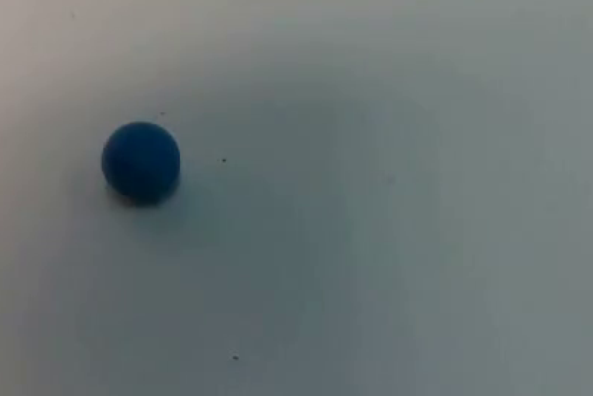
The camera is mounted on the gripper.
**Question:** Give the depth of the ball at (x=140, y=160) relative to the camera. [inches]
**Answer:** Approx. 19.1 in.

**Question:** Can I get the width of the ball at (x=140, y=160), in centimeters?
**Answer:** Approx. 4.2 cm.

